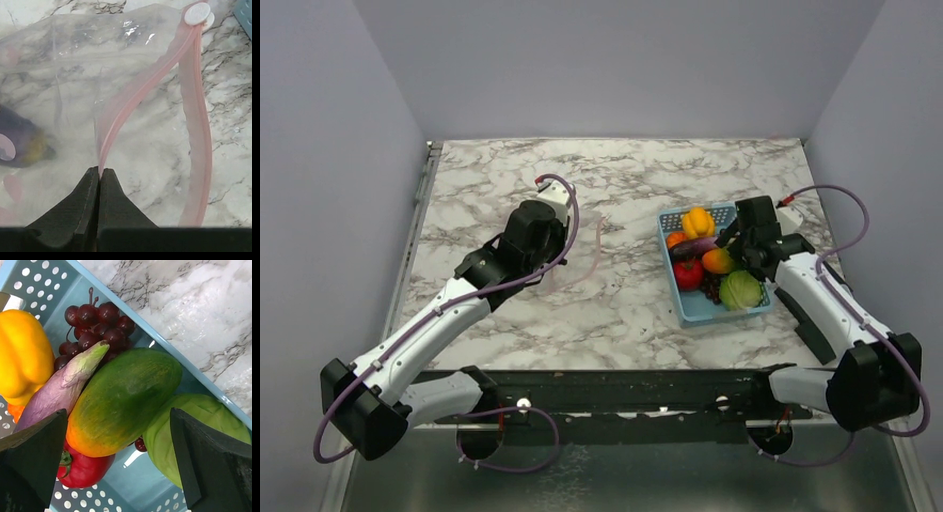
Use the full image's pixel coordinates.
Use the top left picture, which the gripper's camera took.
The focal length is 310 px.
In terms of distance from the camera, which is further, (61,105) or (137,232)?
(61,105)

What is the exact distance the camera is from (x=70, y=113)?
14.36 inches

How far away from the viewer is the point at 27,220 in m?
0.35

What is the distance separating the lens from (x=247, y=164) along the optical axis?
1.203 feet

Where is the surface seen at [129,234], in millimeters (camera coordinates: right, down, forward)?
(0, 12, 33)

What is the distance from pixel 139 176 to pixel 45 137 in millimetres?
118

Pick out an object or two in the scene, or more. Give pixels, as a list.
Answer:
- narrow pink zipper strip (137, 93)

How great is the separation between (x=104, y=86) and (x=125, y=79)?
0.03 metres

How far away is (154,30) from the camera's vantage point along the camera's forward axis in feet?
1.28

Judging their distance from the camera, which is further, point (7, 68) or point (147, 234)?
point (7, 68)

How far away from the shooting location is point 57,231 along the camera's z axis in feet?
0.24

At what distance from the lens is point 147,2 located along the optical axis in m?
0.40

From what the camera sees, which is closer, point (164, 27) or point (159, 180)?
point (159, 180)

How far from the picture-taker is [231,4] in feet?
1.33

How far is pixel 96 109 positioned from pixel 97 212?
10.66 inches

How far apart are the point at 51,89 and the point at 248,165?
252 millimetres

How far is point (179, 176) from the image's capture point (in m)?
0.36

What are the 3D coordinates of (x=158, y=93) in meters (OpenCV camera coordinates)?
(0.039, -0.039, 0.377)
